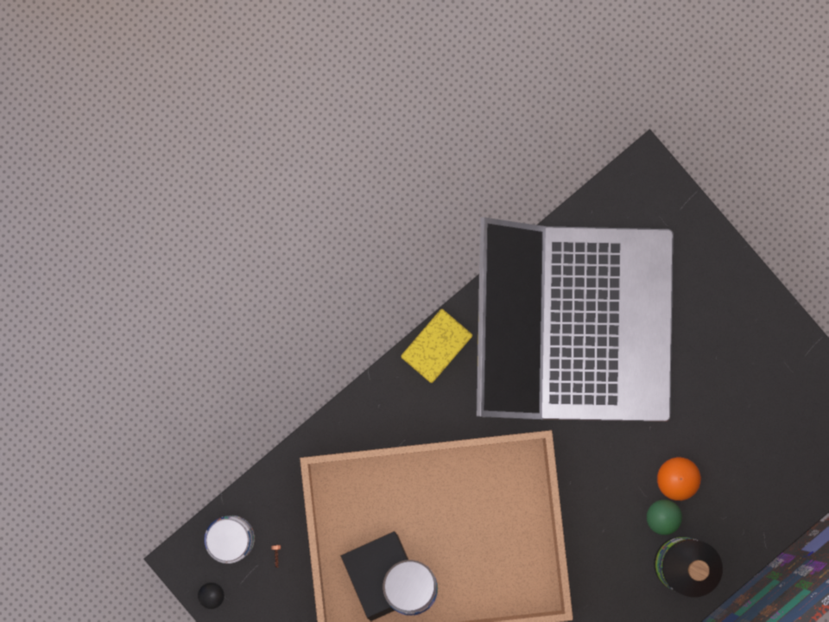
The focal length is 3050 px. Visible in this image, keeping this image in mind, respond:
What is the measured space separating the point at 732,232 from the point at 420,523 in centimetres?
69.4

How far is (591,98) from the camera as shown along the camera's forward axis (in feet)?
18.459

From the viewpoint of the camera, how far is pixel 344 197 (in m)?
5.617

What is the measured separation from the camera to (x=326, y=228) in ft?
18.418

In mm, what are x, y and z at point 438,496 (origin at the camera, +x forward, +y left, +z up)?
(4933, -38, -300)

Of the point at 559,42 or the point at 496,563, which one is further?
the point at 559,42

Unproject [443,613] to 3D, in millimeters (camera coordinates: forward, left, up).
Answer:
(4924, -47, -489)

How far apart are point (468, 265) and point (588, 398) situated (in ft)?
2.423

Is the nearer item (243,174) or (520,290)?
(520,290)

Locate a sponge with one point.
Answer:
[436,345]

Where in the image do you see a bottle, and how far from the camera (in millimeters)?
[688, 566], 4641 millimeters

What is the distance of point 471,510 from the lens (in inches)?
194.18

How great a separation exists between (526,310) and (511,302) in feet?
0.156

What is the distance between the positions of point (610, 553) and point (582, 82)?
1.070 m

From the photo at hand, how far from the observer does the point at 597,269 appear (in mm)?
4943

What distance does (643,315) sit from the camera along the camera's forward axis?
4.939m

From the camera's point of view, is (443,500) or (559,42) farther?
(559,42)

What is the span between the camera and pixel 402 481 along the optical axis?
4.934 m

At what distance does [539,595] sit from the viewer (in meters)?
4.926
